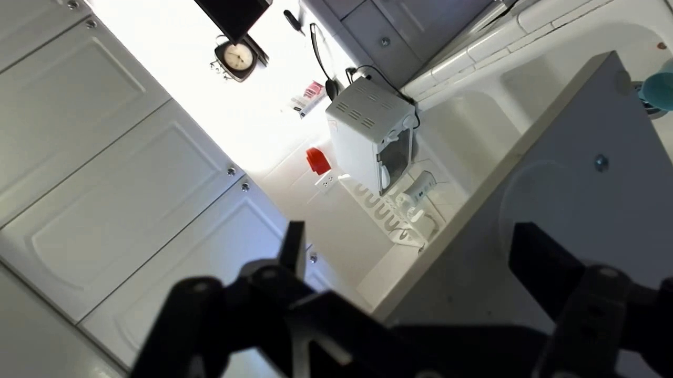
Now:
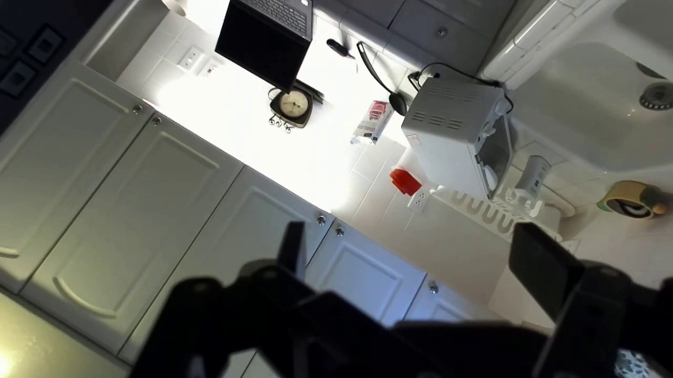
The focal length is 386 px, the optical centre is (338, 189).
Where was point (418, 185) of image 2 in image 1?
[328, 167]
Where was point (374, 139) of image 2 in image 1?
[302, 115]
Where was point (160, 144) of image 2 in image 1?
[88, 49]
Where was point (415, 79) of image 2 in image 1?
[350, 73]
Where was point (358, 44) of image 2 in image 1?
[311, 24]
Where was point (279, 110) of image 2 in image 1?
[222, 58]
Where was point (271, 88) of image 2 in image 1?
[220, 34]
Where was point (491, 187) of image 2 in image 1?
[383, 185]
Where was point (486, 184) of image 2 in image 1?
[380, 181]
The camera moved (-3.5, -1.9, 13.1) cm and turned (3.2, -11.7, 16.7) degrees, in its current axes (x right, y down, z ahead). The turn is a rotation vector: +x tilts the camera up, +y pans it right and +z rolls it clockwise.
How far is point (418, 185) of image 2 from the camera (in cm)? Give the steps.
In image 1: (328, 167)
Lens distortion: small
Without the rotation = (328, 167) rotated by (-3.2, 11.7, -16.7) degrees = (404, 180)
Disparity in x = 404 - 418 = -14 px
Pixels from centre = 404 - 338 = 66 px
Depth = (focal length * move right - pixels from centre * move ahead) / disparity = (386 * (-3.5) - 66 * 13.1) / (-14) = (-1351 - 864.6) / (-14) = -2215.6 / (-14) = 158.3 cm
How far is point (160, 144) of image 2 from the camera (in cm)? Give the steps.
In image 1: (88, 49)
Lens distortion: small
Without the rotation = (88, 49) rotated by (-3.2, 11.7, -16.7) degrees = (167, 144)
Disparity in x = 167 - 160 = 7 px, too small to triangulate
Depth by eye: about 123.3 cm
